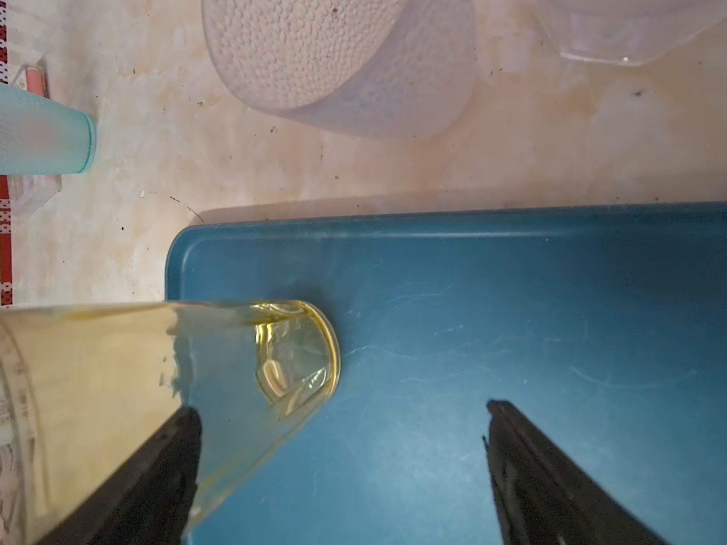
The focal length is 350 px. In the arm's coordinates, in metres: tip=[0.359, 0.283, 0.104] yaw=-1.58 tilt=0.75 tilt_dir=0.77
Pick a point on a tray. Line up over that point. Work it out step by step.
Tray: pixel (649, 326)
Spot straight below the gripper: (441, 356)
Error right in the picture ~ 0.076 m
Error up in the picture ~ 0.022 m
Picture right, in the arm's axes = (cos(yaw), sin(yaw)) = (cos(-1.58), sin(-1.58)) = (-0.009, -1.000)
Picture up, in the arm's axes = (-sin(yaw), cos(yaw)) = (1.000, -0.009)
Move = error right * picture right + error up * picture up = 0.076 * (-0.009, -1.000) + 0.022 * (1.000, -0.009) = (0.021, -0.076) m
New position = tip + move = (0.359, 0.283) + (0.021, -0.076) = (0.380, 0.207) m
Distance to move = sqrt(0.021**2 + (-0.076)**2) = 0.079 m
Lined up before the move (within 0.02 m)? 0.079 >= 0.02, so no
